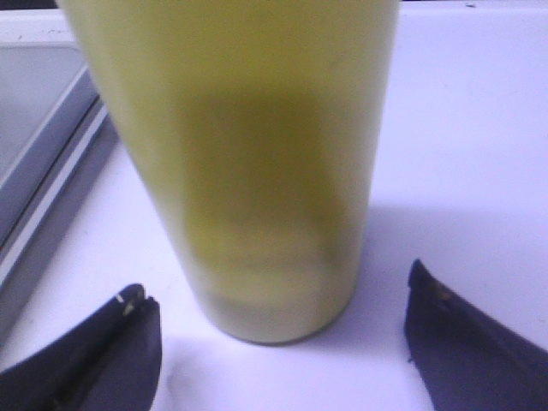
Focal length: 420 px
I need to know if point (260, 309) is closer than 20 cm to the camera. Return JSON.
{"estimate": true}
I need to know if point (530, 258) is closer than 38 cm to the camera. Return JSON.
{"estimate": true}
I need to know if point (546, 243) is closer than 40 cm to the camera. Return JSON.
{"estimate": true}
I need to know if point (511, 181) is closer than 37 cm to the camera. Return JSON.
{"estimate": true}
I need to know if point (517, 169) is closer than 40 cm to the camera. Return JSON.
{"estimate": true}
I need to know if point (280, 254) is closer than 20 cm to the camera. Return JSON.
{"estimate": true}
